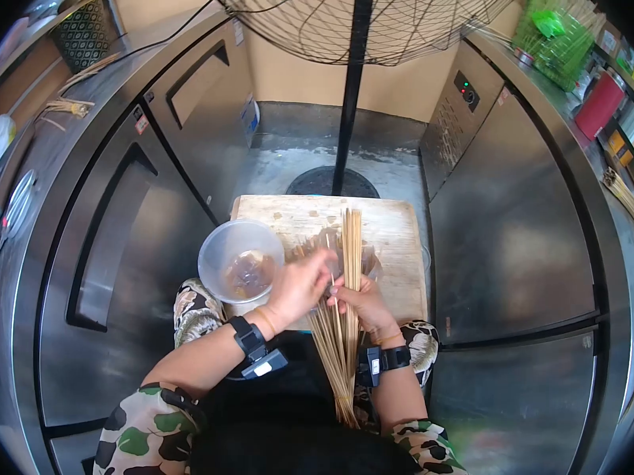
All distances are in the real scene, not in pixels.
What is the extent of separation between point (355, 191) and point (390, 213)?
44.4 cm

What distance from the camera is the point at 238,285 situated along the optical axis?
1.704ft

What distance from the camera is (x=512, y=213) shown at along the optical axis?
452 millimetres

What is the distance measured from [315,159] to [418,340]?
0.997 meters

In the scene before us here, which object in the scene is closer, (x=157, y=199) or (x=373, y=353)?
(x=373, y=353)

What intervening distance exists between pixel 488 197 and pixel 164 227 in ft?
2.624

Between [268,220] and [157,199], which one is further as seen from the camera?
[268,220]

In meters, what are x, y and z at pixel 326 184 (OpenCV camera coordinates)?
(0.043, -0.236, 1.062)

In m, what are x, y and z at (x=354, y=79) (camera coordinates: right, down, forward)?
(0.090, -0.374, 0.484)

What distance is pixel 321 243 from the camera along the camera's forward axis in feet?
1.386

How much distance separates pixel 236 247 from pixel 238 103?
1.750 ft

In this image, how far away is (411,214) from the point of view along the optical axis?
2.084ft

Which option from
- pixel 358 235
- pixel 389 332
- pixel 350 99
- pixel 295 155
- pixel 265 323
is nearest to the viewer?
pixel 265 323

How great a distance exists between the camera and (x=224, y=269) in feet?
1.719

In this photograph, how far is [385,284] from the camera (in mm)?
547

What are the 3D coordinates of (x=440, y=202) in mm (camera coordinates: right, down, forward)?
(474, -134, 843)

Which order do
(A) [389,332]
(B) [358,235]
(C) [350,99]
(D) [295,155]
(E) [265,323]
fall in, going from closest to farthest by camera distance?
(E) [265,323] → (A) [389,332] → (B) [358,235] → (C) [350,99] → (D) [295,155]

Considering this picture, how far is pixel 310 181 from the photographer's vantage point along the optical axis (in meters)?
1.072

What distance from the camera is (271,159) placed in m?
1.169

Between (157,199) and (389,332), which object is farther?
(157,199)

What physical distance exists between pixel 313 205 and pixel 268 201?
118 millimetres

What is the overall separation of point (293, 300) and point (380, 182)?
963 mm

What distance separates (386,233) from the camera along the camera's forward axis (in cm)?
60.3
